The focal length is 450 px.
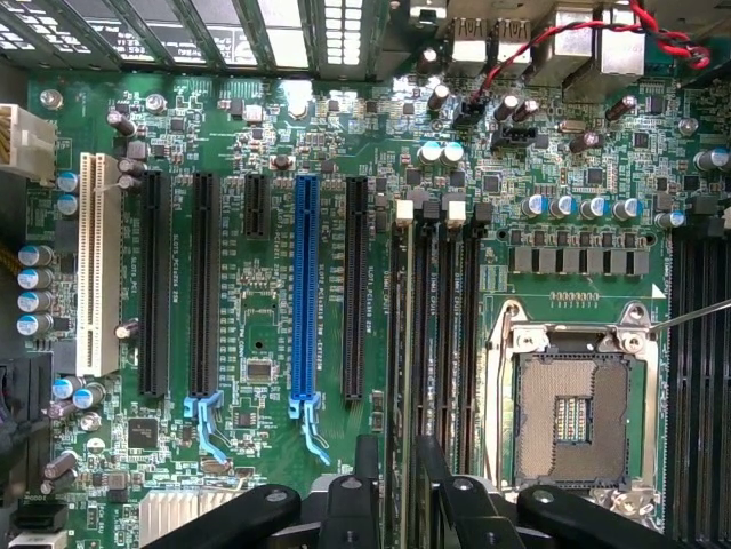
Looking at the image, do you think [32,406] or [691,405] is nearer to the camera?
[32,406]

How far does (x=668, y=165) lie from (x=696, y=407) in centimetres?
10.9

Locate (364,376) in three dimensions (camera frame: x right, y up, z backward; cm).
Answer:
(0.0, -4.2, -19.3)

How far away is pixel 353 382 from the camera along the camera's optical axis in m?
0.188

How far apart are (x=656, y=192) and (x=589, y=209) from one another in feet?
0.119

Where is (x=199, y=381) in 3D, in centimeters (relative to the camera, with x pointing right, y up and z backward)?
(-6.8, -4.2, -18.3)

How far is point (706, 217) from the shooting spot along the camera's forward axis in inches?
7.77

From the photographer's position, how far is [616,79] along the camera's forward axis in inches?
6.78

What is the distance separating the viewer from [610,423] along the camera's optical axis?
0.196 metres

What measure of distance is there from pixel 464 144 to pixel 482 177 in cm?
1.6

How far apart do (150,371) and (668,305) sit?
226 millimetres

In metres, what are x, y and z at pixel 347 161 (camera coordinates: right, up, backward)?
(-0.007, 0.050, -0.192)

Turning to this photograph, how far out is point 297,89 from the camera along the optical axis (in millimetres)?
191

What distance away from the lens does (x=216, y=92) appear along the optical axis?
0.620 feet

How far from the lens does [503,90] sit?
0.194 m

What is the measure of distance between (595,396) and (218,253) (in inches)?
6.87

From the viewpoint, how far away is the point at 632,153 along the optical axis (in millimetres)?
198

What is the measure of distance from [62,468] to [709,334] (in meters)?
0.281

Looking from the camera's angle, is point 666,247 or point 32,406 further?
point 666,247

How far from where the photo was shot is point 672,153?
0.652 ft
